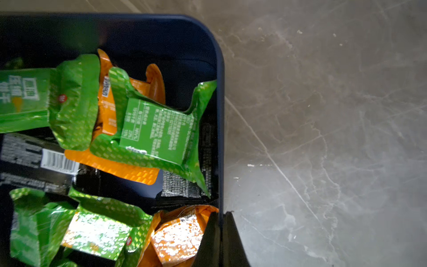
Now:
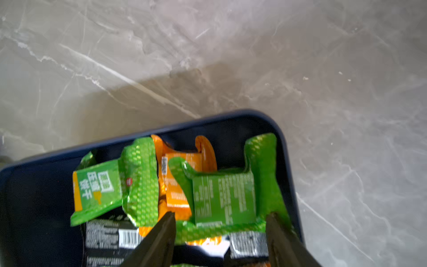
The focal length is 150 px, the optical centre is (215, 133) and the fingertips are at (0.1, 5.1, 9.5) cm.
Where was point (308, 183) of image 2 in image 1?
[278, 139]
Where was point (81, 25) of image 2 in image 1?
out of view
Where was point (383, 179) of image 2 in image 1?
[346, 149]
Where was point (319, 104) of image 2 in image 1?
[307, 62]
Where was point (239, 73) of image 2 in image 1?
[233, 8]
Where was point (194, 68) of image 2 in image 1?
out of view
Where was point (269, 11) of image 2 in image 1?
out of view
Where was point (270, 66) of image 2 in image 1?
[267, 10]
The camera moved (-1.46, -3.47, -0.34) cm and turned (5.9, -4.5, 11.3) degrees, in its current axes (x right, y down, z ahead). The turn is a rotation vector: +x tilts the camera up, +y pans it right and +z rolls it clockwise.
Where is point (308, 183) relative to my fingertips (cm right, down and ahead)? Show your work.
Same point in image 1: (278, 139)
Lens distortion: small, but non-square pixels can throw off triangulation
Depth ≈ 13.5 cm
Right of the camera ≈ 8.4 cm
Down from the camera ≈ 4.1 cm
Offset = (right, down, depth) - fingertips = (8.4, 4.1, 13.5) - (0.1, 5.1, 9.5) = (8.3, -1.0, 4.0) cm
Between the fingers? no
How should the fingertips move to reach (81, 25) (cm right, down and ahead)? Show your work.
Same point in image 1: out of view, so can't triangulate
Depth ≈ 15.2 cm
Right of the camera ≈ -13.7 cm
Down from the camera ≈ -10.3 cm
Offset = (right, down, depth) - fingertips = (-13.7, -10.3, 15.2) - (0.1, 5.1, 9.5) = (-13.8, -15.4, 5.7) cm
Between the fingers? no
